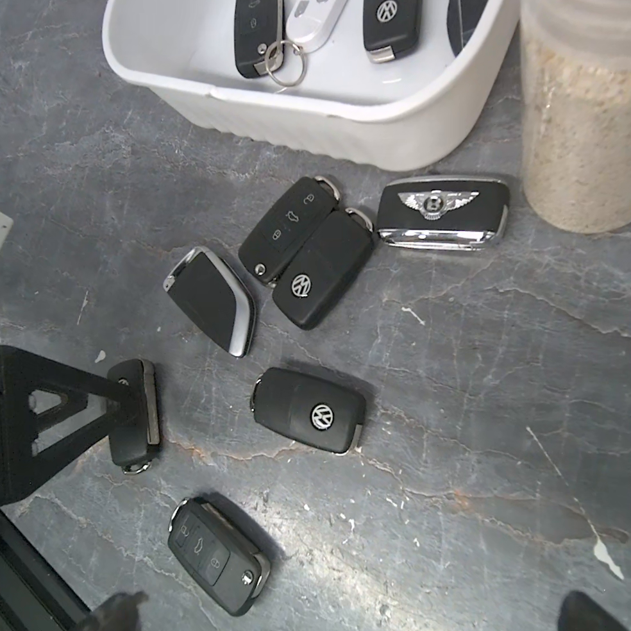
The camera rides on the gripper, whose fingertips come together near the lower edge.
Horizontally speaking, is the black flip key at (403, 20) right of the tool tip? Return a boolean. True
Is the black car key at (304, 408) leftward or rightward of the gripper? Left
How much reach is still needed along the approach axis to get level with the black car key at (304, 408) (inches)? 5.2 inches
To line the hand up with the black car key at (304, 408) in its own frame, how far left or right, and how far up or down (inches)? 1.0 inches left; 1.5 inches down
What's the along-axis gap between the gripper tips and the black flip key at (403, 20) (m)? 0.236 meters
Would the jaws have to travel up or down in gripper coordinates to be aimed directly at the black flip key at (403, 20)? Up
